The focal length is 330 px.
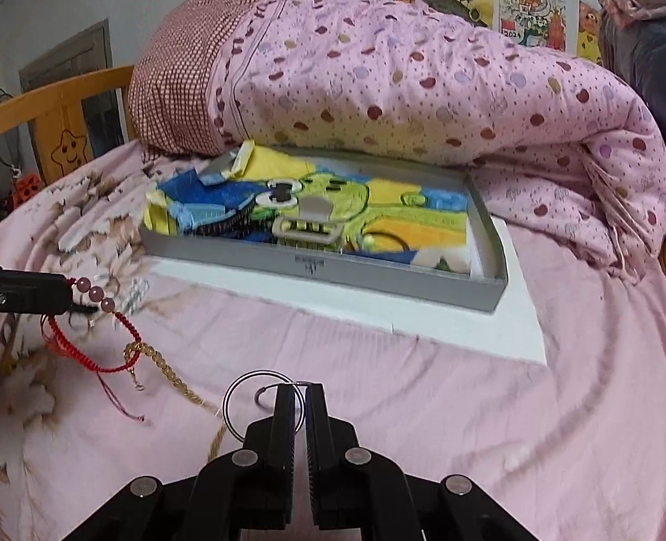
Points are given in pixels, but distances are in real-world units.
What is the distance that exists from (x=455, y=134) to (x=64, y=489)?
0.480 m

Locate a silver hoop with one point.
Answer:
(225, 406)

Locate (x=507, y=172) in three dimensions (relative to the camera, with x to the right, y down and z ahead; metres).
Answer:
(0.251, -0.145, 0.402)

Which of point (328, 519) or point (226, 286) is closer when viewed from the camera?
point (328, 519)

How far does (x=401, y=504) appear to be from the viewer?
0.058 metres

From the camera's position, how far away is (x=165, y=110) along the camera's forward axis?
45.8 centimetres

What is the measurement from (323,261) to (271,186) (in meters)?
0.215

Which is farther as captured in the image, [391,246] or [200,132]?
[200,132]

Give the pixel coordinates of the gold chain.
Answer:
[171, 376]

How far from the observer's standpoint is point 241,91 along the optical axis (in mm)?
384

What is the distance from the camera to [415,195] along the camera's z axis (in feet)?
1.355

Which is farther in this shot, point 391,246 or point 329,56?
point 329,56

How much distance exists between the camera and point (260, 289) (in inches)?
10.38

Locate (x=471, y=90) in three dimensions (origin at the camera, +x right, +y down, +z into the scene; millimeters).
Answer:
(160, -206, 304)

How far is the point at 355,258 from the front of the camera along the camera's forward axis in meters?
0.249

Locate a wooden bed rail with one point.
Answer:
(39,102)

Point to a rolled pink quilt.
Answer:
(409, 75)

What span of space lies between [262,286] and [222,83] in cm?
34.6

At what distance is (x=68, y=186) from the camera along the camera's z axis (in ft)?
1.270

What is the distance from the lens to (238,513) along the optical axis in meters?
0.061

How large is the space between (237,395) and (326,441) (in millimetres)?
114
